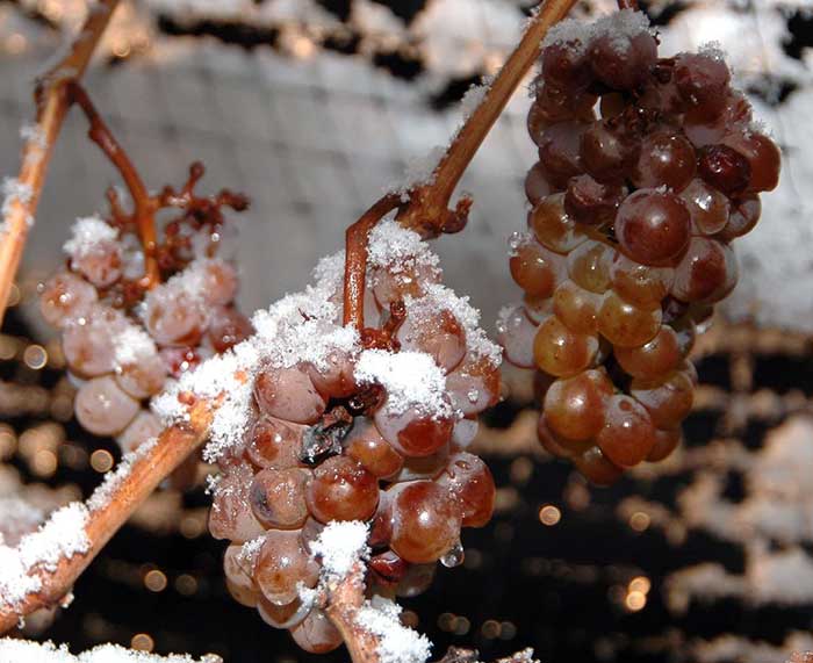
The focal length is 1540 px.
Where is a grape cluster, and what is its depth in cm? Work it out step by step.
Location: (628, 236)
Opposite edges: (597, 483), (642, 16)
Size in pixels = sqrt((642 - 597)**2 + (483 - 16)**2) = 469 px
Actual size ~ 8.9 cm
Distance from the camera = focal length * actual size / size in pixels = 1540 * 8.9 / 469 = 29.2 cm
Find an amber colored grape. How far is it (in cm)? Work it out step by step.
Location: (424, 520)
Opposite edges: (423, 481), (425, 562)
Size in pixels = sqrt((425 - 423)**2 + (562 - 481)**2) = 81 px
Actual size ~ 1.4 cm
Distance from the camera = focal length * actual size / size in pixels = 1540 * 1.4 / 81 = 26.6 cm
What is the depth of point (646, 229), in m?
0.276
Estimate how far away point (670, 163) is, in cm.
28.1
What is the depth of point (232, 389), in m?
0.286
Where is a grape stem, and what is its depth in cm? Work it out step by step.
Location: (129, 178)
Opposite edges: (73, 80), (159, 282)
Size in pixels = sqrt((159 - 73)**2 + (282 - 80)**2) = 220 px
Actual size ~ 4.8 cm
Distance from the camera = focal length * actual size / size in pixels = 1540 * 4.8 / 220 = 33.6 cm
